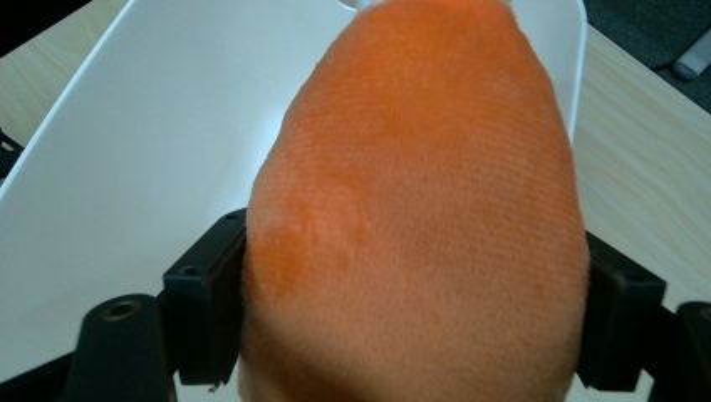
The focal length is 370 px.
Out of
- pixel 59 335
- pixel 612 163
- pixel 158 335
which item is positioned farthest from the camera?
pixel 612 163

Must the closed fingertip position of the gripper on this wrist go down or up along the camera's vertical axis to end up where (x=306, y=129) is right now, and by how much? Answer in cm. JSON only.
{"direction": "up", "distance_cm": 2.1}

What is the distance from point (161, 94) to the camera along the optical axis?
19.8 centimetres

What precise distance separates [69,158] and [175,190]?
7.6cm

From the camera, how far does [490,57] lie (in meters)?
0.071

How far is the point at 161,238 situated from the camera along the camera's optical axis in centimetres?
23.4

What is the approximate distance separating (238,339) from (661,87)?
0.393 metres

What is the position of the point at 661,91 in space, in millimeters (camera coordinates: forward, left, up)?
(311, -263, 94)

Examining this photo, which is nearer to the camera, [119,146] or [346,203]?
[346,203]

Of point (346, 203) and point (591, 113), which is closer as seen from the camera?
point (346, 203)

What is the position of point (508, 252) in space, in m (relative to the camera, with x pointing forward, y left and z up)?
(0.063, -0.027, -0.009)

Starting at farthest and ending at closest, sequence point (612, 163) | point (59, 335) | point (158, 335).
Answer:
point (612, 163) > point (59, 335) > point (158, 335)

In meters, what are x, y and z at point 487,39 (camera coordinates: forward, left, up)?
(0.073, -0.027, 0.033)

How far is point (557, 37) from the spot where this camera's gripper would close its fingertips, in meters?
0.132

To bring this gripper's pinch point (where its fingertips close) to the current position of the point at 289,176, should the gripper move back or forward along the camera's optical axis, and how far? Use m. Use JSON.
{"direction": "back", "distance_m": 0.041}

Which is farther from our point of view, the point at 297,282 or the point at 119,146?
the point at 119,146

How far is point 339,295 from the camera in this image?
65mm

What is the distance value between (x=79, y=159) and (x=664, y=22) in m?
1.532

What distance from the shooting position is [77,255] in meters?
0.178

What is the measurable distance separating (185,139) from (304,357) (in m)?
0.202

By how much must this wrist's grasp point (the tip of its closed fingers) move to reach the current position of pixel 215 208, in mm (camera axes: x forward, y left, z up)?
(161, 113, 1)

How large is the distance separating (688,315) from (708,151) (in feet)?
1.093

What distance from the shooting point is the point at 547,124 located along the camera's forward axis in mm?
70

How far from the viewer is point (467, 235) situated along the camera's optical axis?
0.208 feet

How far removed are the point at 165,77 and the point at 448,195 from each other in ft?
0.621

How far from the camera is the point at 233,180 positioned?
11.06 inches

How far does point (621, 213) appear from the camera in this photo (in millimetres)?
282
